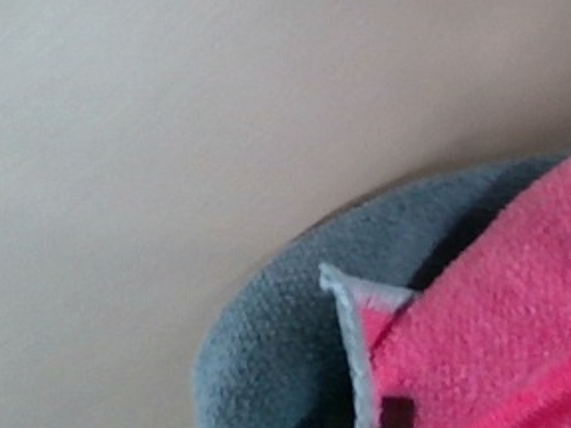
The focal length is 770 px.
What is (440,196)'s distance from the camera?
18.3 cm

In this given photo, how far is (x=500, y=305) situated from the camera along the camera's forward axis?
0.16 meters

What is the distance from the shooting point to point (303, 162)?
0.19 meters

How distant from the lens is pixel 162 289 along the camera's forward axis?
8.42 inches

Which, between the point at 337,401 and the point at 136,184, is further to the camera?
the point at 136,184

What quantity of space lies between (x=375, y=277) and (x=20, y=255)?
0.314 ft

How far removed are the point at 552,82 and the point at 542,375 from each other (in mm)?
69

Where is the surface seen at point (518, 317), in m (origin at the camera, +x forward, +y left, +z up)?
(0.157, -0.049, -0.022)

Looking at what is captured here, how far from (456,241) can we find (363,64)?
0.05 m

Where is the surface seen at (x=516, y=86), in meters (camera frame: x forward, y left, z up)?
(0.178, -0.055, 0.030)

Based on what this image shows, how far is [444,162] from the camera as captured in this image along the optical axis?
0.617ft

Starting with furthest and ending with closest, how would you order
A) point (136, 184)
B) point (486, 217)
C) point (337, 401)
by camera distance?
point (136, 184) → point (486, 217) → point (337, 401)

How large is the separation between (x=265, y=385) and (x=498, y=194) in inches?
2.73

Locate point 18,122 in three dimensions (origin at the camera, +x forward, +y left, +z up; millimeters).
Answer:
(200, 64, 23)

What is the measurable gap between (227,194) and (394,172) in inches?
1.67

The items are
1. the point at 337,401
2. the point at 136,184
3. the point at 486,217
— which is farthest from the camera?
the point at 136,184

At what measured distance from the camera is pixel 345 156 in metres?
0.19

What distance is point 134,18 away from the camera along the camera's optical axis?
18.6 cm

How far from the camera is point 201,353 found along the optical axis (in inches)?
7.80

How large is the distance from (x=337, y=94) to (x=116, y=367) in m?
0.10

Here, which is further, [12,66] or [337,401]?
[12,66]

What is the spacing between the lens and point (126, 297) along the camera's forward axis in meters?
0.22

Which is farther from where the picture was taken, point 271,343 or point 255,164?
point 255,164
